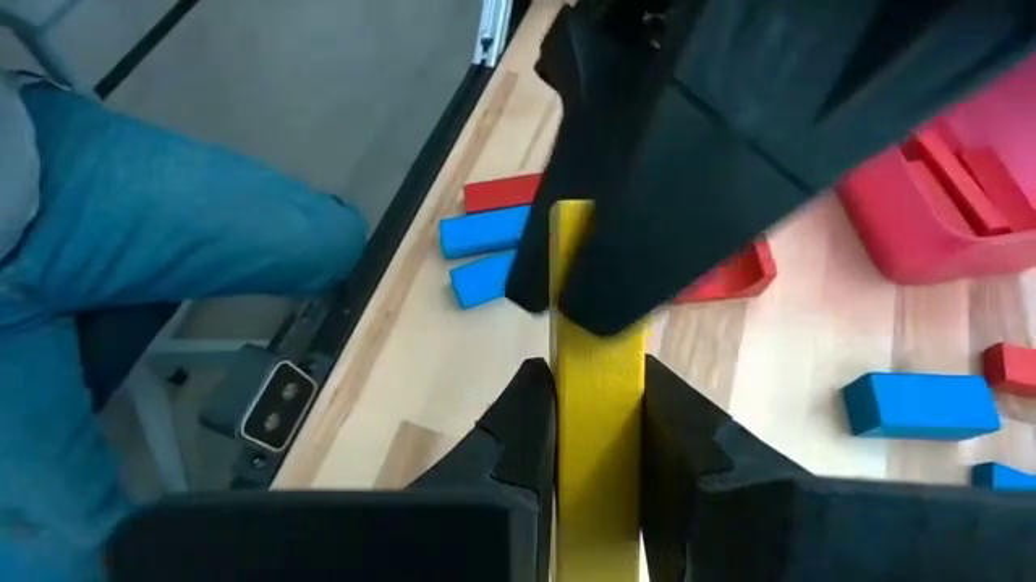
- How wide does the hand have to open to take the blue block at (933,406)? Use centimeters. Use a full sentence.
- The blue block at (933,406) is approximately 3.5 centimetres in width.
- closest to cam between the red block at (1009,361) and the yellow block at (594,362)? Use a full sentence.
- Between the red block at (1009,361) and the yellow block at (594,362), the one that comes first in depth is the yellow block.
